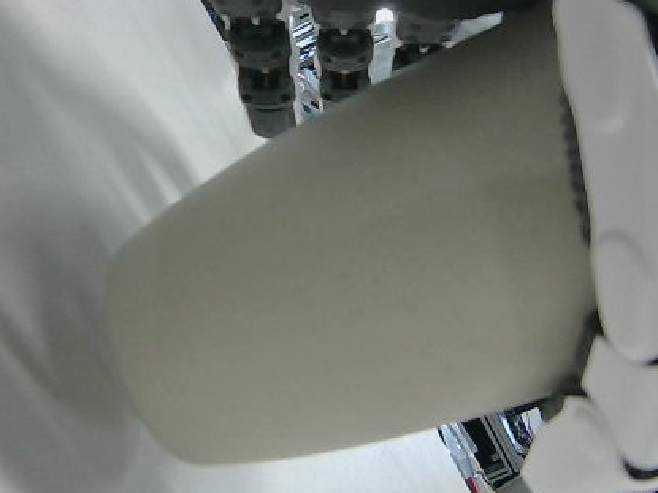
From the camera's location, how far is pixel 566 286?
10.1 centimetres

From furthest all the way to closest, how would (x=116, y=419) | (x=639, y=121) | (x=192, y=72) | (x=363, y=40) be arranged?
(x=192, y=72), (x=116, y=419), (x=363, y=40), (x=639, y=121)

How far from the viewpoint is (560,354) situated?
106 mm

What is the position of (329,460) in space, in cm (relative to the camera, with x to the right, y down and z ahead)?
(0.0, 8.4, 29.6)

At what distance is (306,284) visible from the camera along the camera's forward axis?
0.368ft

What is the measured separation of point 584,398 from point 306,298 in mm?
42

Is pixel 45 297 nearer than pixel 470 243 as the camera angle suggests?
No

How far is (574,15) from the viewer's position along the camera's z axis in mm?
75

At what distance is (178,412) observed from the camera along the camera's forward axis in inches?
5.19

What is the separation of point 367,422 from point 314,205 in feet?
0.122

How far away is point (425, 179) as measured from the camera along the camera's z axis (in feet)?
0.340

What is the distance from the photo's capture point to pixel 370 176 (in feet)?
0.352

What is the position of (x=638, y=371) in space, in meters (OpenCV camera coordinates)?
(0.037, 0.015, 0.088)

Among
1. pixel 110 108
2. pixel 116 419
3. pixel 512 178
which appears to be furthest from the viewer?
pixel 110 108

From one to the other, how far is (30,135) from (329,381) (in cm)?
11.0

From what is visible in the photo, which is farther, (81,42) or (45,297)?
(81,42)

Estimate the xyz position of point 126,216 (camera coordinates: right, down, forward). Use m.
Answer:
(-0.059, -0.009, 0.215)

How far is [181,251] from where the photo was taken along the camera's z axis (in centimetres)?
12.5

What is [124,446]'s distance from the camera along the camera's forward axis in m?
0.164

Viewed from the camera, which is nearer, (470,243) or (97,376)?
(470,243)

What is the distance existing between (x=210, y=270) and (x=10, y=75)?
101 millimetres

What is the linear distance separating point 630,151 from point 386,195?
38mm

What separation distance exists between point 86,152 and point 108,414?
0.080 m
